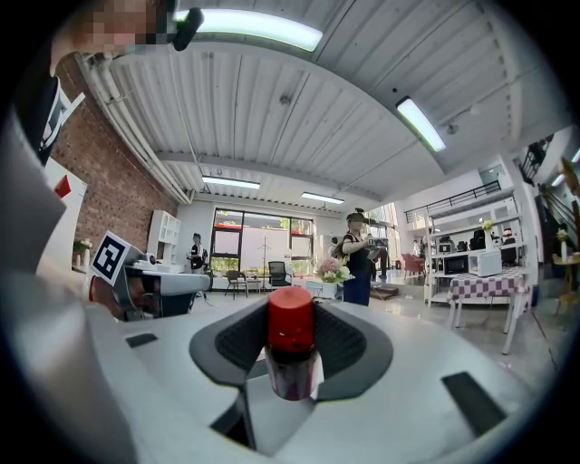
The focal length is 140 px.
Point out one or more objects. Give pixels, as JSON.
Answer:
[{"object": "small bottle", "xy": [291, 337]}]

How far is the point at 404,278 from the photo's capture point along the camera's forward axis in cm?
366.1

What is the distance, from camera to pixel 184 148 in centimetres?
200.7

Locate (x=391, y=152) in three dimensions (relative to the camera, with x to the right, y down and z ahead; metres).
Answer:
(1.890, -1.419, 2.014)

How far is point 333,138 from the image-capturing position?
1.933 metres

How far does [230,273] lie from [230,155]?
296.8 cm

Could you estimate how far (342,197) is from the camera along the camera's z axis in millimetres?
4014

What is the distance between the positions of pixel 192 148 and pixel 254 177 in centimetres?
154.5

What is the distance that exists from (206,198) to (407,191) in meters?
5.940

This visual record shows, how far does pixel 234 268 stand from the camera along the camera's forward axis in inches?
164.85

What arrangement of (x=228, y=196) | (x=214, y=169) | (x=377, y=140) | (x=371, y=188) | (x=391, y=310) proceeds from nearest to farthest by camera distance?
(x=377, y=140), (x=391, y=310), (x=214, y=169), (x=371, y=188), (x=228, y=196)

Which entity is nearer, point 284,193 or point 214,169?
point 214,169

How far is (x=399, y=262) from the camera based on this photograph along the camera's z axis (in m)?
6.116

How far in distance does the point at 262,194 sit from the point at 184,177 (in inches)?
88.57

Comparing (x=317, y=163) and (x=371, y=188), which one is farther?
(x=371, y=188)

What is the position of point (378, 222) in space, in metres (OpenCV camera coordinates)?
(3.952, -0.278, 5.477)

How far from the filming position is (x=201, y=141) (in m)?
1.924

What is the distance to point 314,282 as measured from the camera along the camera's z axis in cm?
198.0
